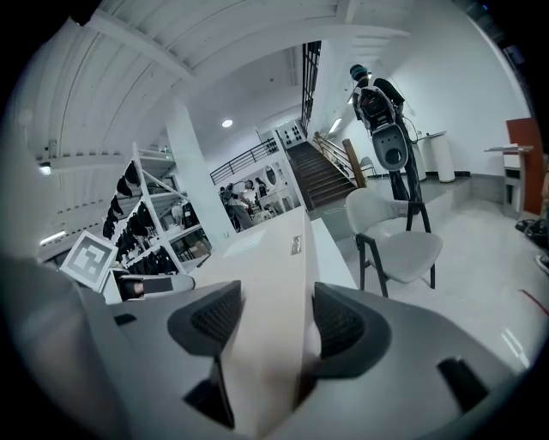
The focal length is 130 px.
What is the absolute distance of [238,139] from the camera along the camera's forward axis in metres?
6.30

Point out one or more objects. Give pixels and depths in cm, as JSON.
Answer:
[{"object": "beige box", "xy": [266, 283], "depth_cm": 10.8}]

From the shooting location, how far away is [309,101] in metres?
3.72

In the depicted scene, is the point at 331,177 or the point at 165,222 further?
the point at 165,222

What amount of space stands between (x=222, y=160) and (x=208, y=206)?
21.436 feet

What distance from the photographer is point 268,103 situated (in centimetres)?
528.8

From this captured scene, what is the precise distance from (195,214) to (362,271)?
1.71 m

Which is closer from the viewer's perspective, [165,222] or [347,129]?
[347,129]

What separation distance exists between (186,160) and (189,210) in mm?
580

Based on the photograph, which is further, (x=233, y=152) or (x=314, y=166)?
(x=233, y=152)

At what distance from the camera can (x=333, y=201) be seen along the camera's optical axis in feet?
10.31

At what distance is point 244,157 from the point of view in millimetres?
6617

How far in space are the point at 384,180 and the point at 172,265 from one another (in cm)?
512.5

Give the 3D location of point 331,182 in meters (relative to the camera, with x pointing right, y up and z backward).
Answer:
(1.587, 1.105, -3.530)

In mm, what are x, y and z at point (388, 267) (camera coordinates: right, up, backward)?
(570, -241, -523)

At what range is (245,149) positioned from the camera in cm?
650.3

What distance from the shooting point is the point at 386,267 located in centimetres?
52.9

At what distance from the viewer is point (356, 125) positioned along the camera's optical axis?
3.26 meters
